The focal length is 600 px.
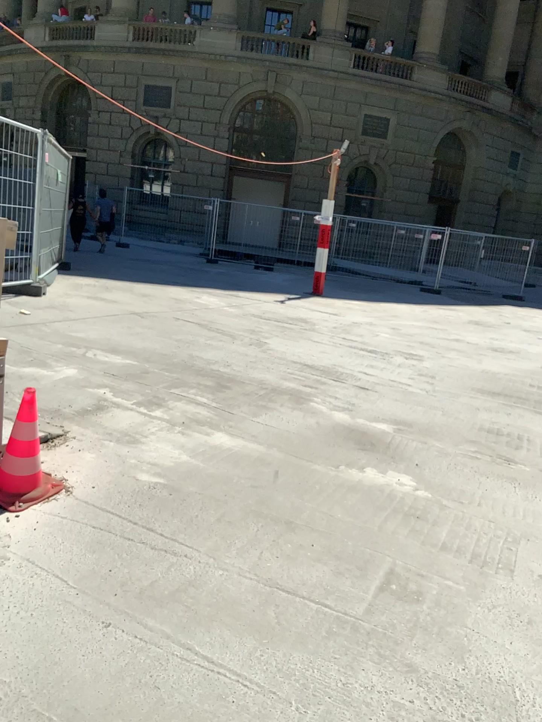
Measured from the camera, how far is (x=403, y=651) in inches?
76.3

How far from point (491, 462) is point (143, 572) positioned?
2.42m

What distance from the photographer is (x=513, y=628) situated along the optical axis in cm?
211

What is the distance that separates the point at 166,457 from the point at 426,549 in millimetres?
1394

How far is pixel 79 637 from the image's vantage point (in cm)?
185

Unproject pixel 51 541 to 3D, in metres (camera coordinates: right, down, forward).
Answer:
(-0.85, 0.70, 2.32)

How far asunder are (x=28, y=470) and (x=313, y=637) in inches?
55.1

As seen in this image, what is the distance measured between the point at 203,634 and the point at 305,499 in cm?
106

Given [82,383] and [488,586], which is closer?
[488,586]

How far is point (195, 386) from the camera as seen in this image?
4.52m

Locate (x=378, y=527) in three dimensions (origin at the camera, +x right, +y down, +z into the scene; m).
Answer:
(0.47, 0.75, 2.70)

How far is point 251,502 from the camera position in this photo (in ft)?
9.17

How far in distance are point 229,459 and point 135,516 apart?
0.78 metres

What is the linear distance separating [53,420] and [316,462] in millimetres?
1511

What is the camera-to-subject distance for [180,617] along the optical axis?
6.49ft

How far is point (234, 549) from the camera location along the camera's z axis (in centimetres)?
239

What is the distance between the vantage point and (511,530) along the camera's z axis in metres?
2.84

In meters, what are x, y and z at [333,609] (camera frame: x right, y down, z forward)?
(0.21, 0.87, 2.10)

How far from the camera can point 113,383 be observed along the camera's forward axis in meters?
4.28
